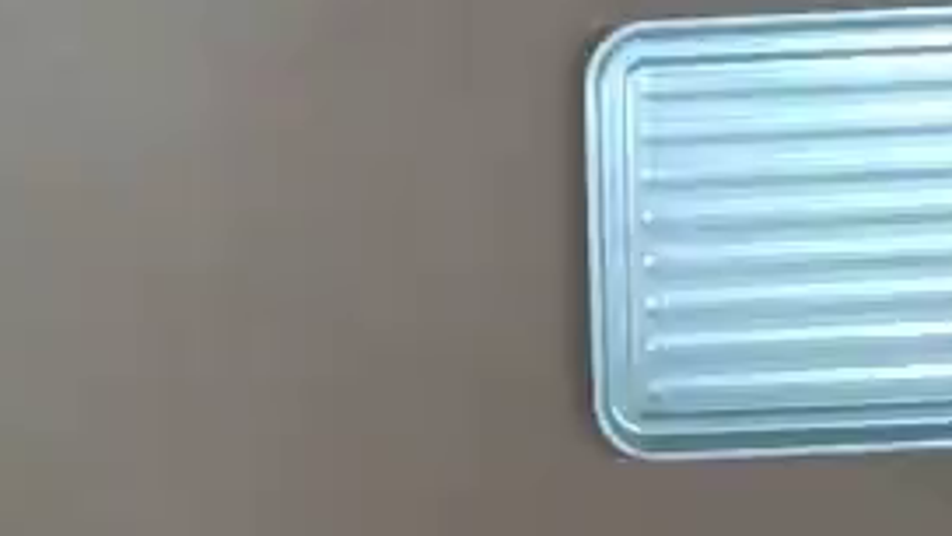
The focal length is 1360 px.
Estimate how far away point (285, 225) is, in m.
0.621
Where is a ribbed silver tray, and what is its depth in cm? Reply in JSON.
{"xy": [880, 222], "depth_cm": 61.5}
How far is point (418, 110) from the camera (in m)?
0.611
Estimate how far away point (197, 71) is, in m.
0.610
